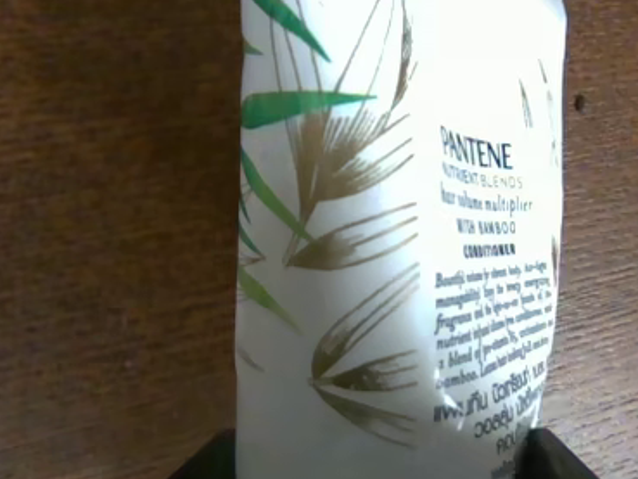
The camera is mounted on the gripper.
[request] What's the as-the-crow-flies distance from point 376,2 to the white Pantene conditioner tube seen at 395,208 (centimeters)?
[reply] 2.5 centimeters.
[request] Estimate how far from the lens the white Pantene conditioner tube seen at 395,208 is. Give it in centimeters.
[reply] 7.0 centimeters.
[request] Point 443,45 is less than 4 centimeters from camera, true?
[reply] No.
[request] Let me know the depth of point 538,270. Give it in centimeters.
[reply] 8.3 centimeters.
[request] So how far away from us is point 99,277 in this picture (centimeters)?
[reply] 9.8 centimeters.
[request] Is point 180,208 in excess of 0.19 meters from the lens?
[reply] No.
